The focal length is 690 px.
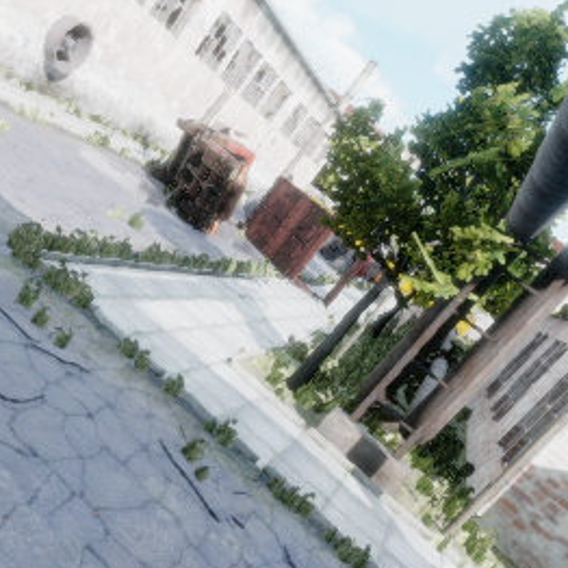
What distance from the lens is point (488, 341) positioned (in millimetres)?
13205

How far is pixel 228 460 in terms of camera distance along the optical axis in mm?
9390

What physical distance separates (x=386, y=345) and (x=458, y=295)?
1760 centimetres

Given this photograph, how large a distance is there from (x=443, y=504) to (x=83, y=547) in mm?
10261

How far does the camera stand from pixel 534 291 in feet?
41.4

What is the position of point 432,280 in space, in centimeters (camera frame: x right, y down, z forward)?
(276, -2, 1455)

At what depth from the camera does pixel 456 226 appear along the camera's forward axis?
13.2m

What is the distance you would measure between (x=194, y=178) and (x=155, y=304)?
45.3 feet

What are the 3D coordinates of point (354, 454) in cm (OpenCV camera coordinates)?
(117, 312, 1294)

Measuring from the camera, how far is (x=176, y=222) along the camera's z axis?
23.6m

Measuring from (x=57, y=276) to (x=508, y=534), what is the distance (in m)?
10.6

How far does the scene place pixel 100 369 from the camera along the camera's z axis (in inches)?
357

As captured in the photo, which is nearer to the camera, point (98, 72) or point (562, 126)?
point (562, 126)

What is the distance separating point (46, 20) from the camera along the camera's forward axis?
85.1ft

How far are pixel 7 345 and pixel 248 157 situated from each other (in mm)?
23731

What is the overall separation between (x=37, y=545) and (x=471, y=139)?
10702 mm

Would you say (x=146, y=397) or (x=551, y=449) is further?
(x=551, y=449)

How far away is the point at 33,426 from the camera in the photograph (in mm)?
6741

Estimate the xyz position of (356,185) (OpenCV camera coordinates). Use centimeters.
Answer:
(124, -185, 1387)

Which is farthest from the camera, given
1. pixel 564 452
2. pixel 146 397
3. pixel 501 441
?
pixel 501 441

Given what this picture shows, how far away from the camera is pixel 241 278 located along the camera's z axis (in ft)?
73.7

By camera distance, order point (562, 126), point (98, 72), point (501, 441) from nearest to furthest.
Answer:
1. point (562, 126)
2. point (501, 441)
3. point (98, 72)

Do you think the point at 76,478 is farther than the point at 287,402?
No
